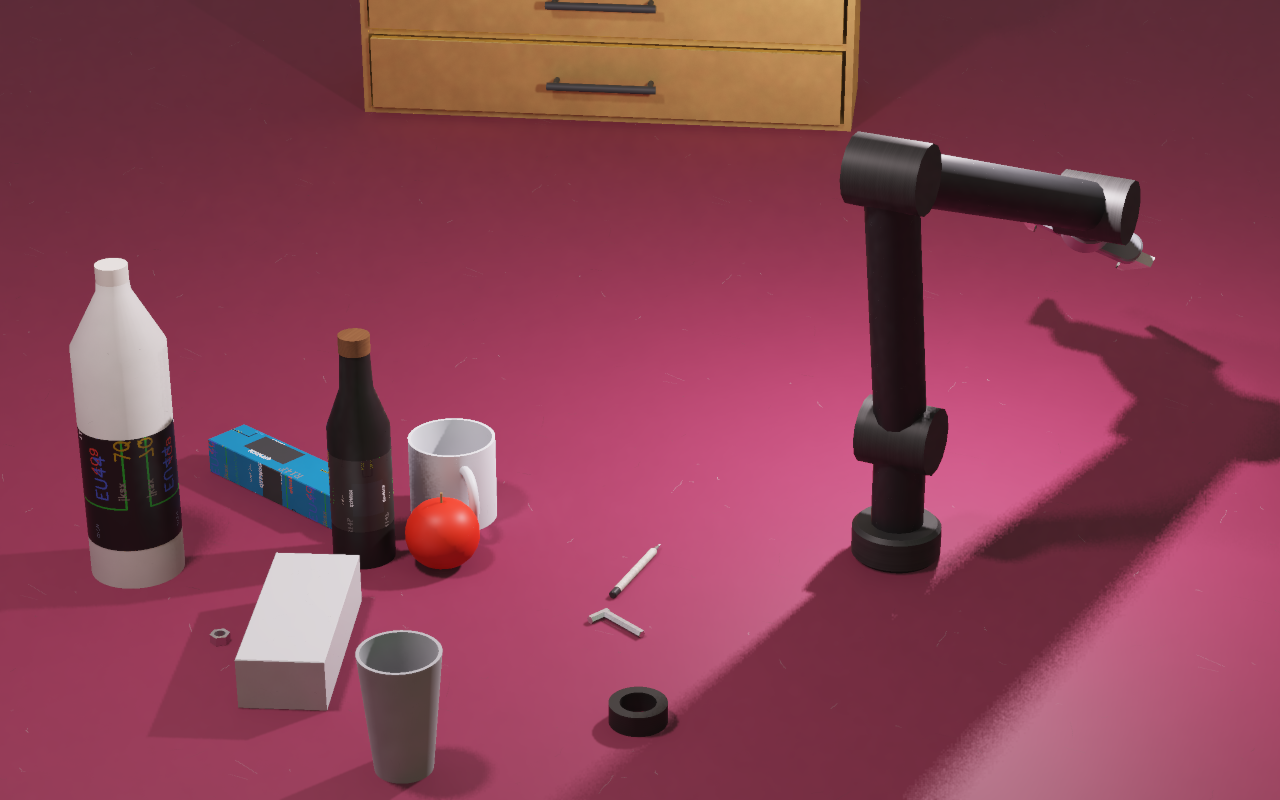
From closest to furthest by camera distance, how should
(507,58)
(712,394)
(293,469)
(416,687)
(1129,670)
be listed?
(416,687) < (1129,670) < (293,469) < (712,394) < (507,58)

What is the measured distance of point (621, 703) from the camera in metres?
2.315

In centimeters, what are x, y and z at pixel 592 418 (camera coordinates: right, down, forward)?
(-5.0, 2.0, 285.5)

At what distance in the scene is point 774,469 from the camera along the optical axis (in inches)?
108.14

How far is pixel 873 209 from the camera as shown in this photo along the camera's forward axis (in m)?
2.368

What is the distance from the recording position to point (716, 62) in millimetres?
3636

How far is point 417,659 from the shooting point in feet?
7.342

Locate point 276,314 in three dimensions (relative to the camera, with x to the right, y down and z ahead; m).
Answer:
(-0.420, -0.099, 3.105)

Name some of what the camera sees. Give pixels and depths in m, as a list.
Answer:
- bottle [126,437]: 2.458 m
- nut [220,637]: 2.427 m

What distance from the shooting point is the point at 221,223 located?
336.2cm

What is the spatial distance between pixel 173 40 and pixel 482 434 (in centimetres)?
159.1

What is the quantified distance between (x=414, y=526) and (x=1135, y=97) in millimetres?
1649

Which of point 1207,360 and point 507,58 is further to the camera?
point 507,58

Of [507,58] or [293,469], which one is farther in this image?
[507,58]

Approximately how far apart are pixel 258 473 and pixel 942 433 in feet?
2.245

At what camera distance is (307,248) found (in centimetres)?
328.7

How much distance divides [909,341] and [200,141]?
148.6 cm

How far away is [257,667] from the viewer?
231.5 cm
